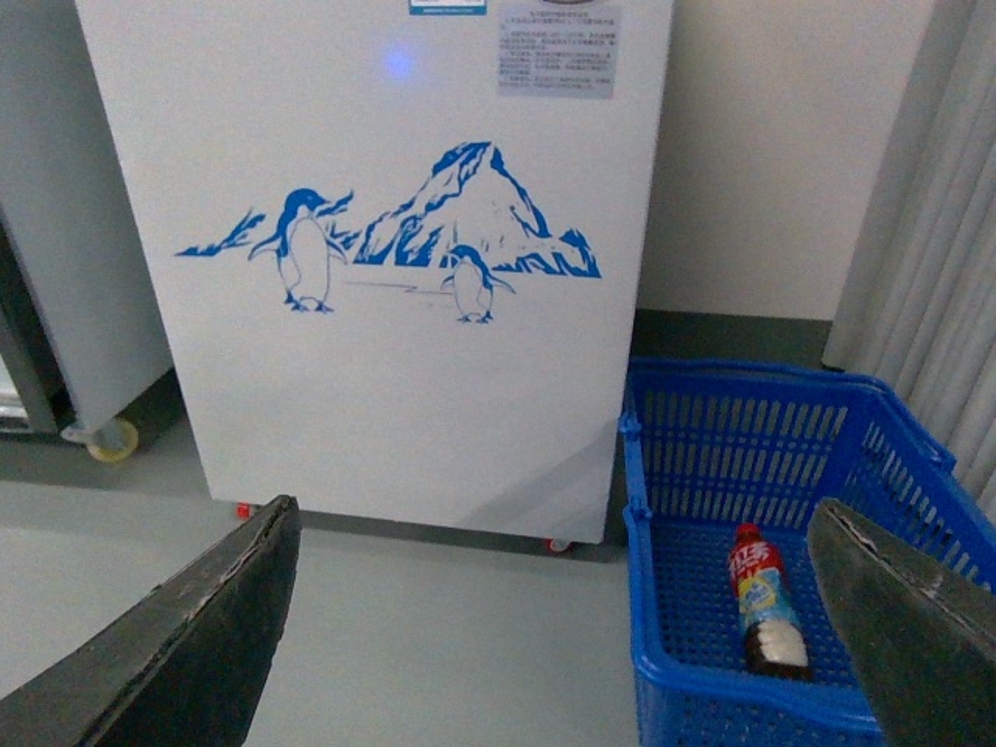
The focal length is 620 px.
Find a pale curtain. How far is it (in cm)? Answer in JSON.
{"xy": [918, 204], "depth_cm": 90.2}
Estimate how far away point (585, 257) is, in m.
0.60
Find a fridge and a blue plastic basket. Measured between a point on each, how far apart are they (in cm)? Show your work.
Fridge: pixel (382, 265), depth: about 63.1 cm
Blue plastic basket: pixel (685, 691), depth: about 45.6 cm
Gap across the image: about 43.3 cm
Depth gap = 63.1 - 45.6 = 17.5 cm
Total distance = sqrt(gap across the image^2 + depth gap^2) = sqrt(43.3^2 + 17.5^2) = 46.7 cm
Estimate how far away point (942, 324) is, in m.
0.81
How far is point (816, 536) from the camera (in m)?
0.10
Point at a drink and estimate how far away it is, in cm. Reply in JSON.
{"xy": [766, 604], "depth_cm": 67.0}
